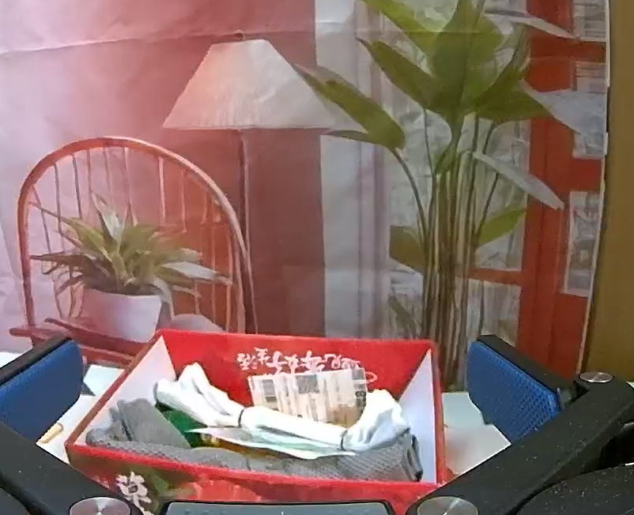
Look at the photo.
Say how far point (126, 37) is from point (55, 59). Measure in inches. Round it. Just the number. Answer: 5
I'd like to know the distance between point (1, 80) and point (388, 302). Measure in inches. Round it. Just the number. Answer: 28
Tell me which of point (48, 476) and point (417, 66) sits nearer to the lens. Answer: point (48, 476)
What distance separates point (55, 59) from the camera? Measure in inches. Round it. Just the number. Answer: 31
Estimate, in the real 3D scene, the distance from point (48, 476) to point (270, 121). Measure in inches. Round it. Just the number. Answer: 29
